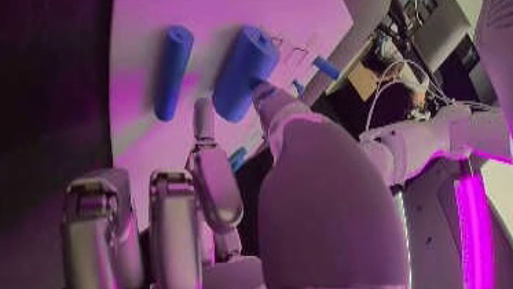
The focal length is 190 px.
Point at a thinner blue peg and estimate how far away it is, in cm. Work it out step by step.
Pixel: (171, 70)
Endpoints: (160, 120), (182, 27)
Size in the image = √((182 − 160)² + (120 − 27)²) = 96 px
Real size ≈ 4.9 cm
Depth = focal length × real size ÷ size in the image = 190 × 4.9 ÷ 96 = 9.7 cm
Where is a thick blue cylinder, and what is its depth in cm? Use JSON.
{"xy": [244, 73], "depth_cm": 12.8}
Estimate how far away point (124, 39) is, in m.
0.071
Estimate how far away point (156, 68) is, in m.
0.098
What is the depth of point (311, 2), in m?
0.155
